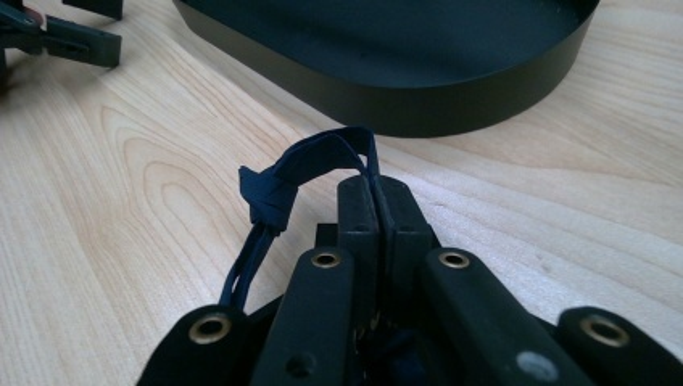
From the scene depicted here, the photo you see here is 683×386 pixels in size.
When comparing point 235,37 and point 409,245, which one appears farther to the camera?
point 235,37

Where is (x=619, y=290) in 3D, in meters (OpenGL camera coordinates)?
(0.088, -0.031, -0.109)

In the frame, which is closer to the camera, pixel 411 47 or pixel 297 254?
pixel 297 254

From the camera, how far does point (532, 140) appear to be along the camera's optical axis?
145 mm

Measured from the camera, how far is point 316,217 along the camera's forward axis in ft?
0.48

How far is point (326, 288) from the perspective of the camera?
0.06 m

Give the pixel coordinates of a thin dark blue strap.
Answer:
(269,193)

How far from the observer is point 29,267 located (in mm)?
164

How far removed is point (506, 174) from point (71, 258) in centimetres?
19.6

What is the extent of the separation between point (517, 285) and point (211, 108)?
0.579 ft

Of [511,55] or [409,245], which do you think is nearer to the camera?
[409,245]

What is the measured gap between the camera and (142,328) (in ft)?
0.44

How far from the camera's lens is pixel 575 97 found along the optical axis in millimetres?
153

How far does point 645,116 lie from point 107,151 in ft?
0.86

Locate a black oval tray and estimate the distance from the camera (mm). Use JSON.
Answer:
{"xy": [403, 103], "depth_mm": 139}

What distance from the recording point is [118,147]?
19.9cm

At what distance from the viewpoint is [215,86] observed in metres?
0.21

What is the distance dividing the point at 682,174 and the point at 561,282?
6.3cm

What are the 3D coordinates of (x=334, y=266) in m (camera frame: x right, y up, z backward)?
(-0.001, -0.015, -0.070)
